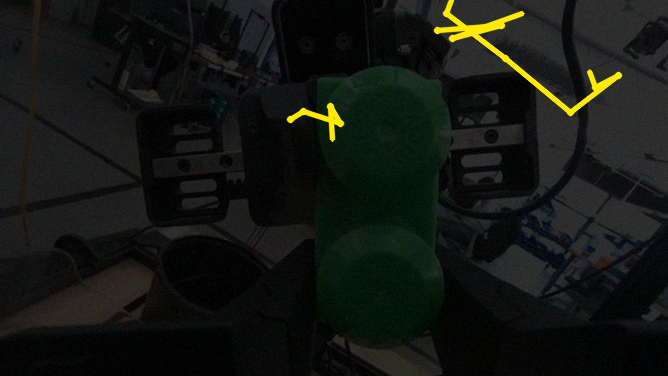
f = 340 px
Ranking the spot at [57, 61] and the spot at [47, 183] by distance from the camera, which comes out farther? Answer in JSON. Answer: {"value": "spot at [57, 61]"}
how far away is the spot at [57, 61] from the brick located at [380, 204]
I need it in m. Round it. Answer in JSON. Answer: {"value_m": 5.1}
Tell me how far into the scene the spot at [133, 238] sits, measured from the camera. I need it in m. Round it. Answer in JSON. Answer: {"value_m": 0.6}
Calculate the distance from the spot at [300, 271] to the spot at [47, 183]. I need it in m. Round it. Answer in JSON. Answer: {"value_m": 2.5}
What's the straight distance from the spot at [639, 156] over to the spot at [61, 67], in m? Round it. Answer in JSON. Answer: {"value_m": 6.4}
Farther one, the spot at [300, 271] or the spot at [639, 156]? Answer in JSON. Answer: {"value": "spot at [639, 156]"}
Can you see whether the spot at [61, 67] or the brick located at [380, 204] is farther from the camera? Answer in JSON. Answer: {"value": "spot at [61, 67]"}
